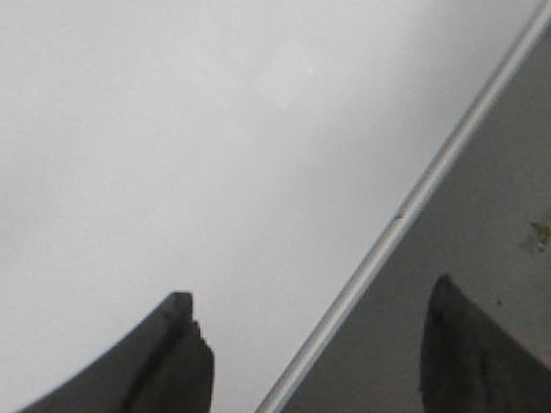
<question>Need the camera-distance difference: the point at (176, 202) minus the point at (95, 25). Measure in mm. Use a full sentence.</question>
<answer>With the point at (95, 25) set to zero depth, the point at (176, 202) sits at 50 mm.</answer>
<question>Need the camera-distance difference: the point at (394, 187) minus the point at (31, 45). Measure in mm. Use a full sentence.</question>
<answer>With the point at (31, 45) set to zero depth, the point at (394, 187) sits at 147 mm.</answer>
<question>Need the camera-distance difference: the point at (226, 244) minus the point at (460, 329). Measure in mm. Use a full sentence.</question>
<answer>With the point at (460, 329) set to zero depth, the point at (226, 244) sits at 269 mm.</answer>
